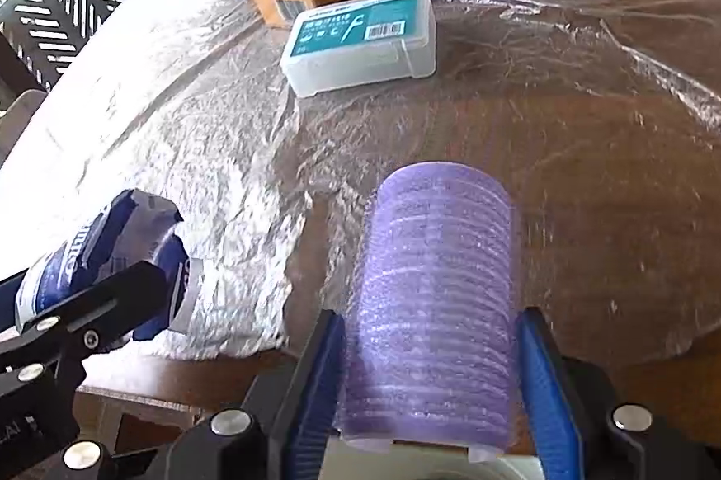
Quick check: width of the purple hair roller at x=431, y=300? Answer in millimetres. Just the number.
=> 42
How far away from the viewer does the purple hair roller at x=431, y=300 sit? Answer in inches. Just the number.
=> 4.5
